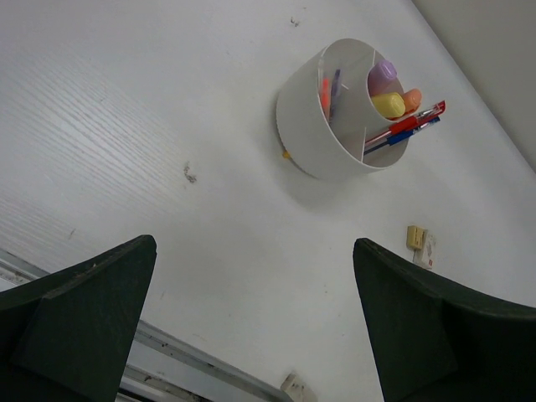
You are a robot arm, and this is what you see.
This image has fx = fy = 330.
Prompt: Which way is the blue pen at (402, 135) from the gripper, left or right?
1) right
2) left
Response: 1)

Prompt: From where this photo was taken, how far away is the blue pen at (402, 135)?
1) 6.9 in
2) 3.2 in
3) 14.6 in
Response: 3)

